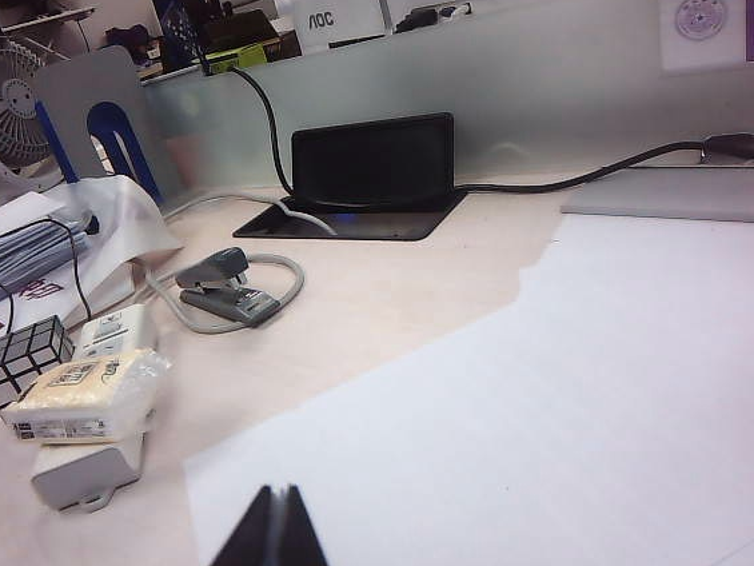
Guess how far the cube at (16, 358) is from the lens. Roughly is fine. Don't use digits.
Forty-five centimetres
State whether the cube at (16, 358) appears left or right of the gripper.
Left
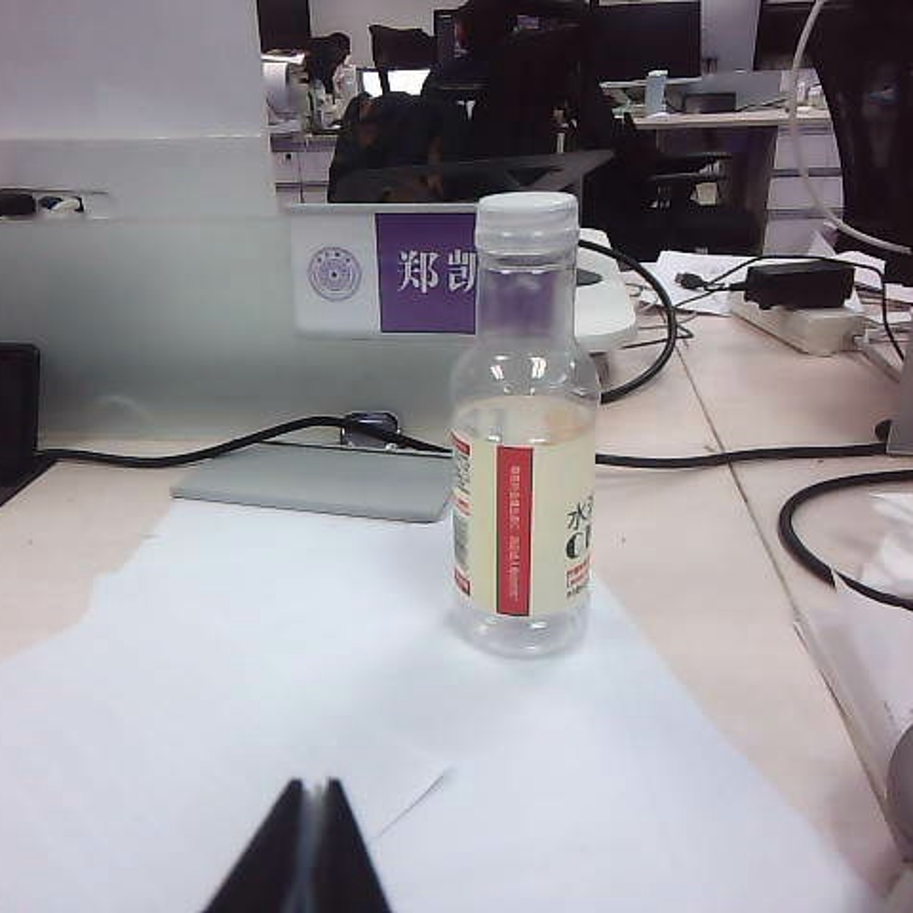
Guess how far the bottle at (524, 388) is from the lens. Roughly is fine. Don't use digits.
Thirty-five centimetres
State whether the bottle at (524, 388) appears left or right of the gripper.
Right
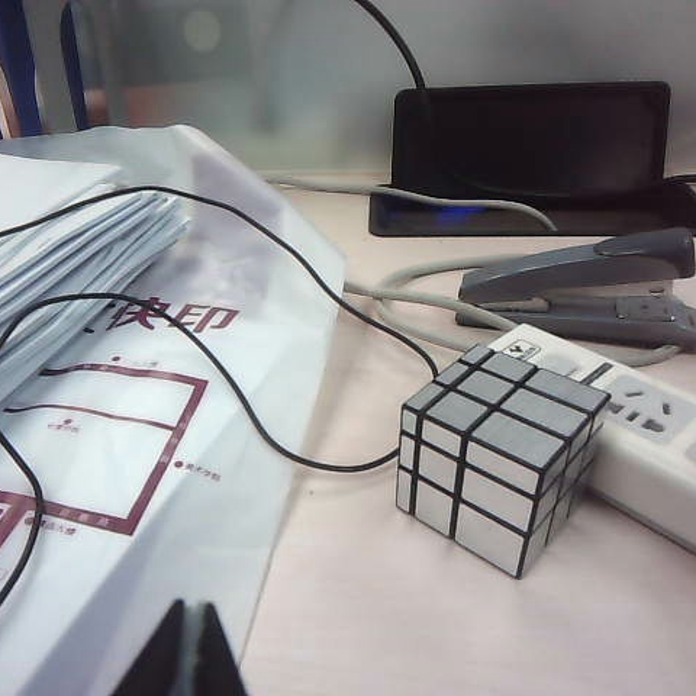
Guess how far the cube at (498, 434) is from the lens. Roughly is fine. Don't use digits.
Twenty-four centimetres
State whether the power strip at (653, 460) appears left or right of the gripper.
Right
